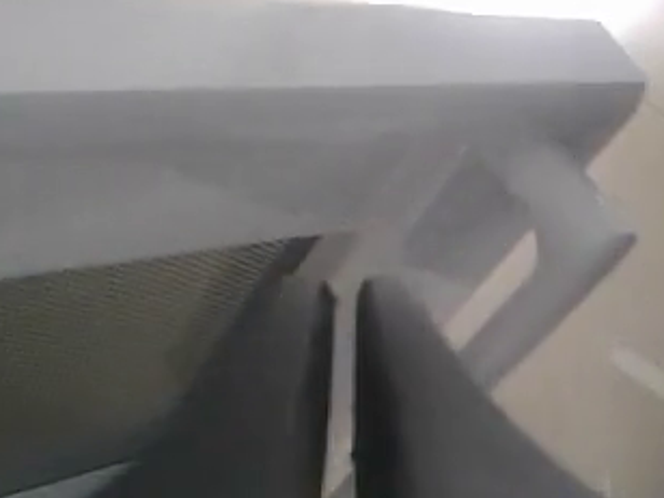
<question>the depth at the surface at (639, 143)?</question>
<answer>about 30.3 in</answer>
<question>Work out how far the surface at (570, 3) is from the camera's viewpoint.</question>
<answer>about 34.5 in</answer>
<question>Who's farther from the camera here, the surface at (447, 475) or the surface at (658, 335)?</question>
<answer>the surface at (658, 335)</answer>
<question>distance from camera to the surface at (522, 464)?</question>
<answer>about 3.2 in</answer>
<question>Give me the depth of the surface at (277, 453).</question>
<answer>about 3.2 in</answer>
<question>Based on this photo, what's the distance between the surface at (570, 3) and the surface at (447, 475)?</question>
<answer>about 33.5 in</answer>
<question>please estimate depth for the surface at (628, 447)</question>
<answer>about 22.0 in</answer>
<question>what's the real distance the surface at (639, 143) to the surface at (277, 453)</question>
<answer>about 28.8 in</answer>
